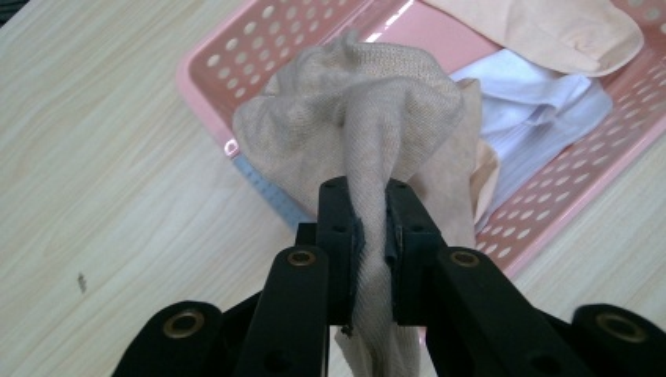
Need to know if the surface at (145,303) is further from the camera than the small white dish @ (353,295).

Not in the image.

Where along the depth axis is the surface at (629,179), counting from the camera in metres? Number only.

0.256

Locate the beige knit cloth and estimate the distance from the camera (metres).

(369,118), 0.103 m

